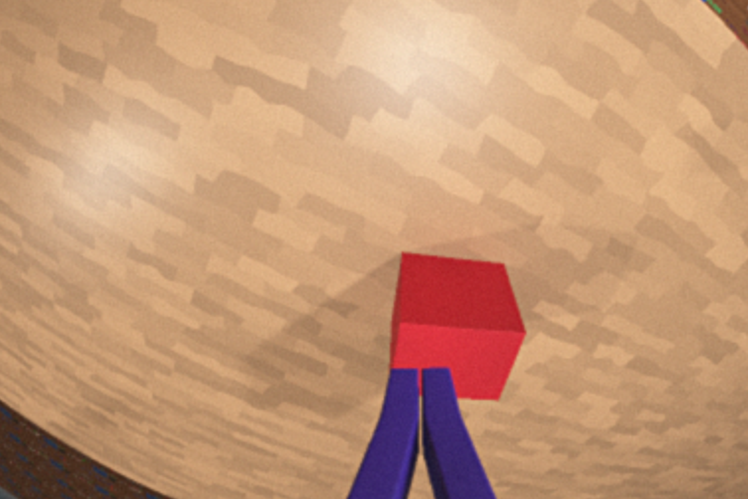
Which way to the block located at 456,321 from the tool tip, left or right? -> The block located at 456,321? right.
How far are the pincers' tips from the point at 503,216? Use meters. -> I'd put it at 0.112 meters.
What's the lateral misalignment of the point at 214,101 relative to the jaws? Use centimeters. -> Around 9.4 centimeters left.
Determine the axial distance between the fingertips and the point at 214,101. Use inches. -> Looks like 4.1 inches.
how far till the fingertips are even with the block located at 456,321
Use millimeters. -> 53 millimeters.
